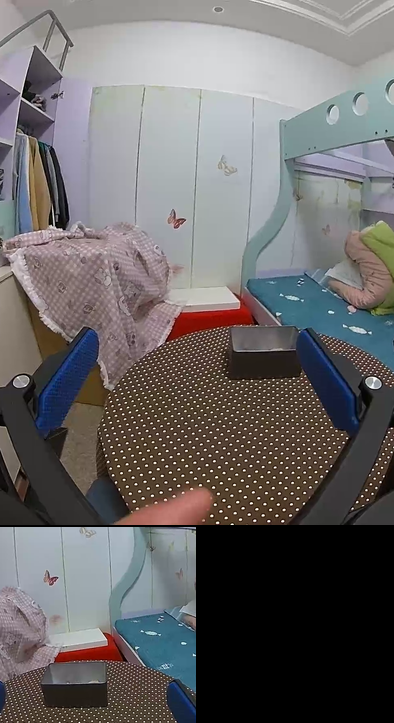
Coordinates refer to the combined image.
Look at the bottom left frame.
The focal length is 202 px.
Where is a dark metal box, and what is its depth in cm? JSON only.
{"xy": [74, 684], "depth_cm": 40.2}
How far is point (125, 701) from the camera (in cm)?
42.6
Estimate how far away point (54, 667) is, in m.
0.48
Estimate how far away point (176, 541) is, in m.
1.66
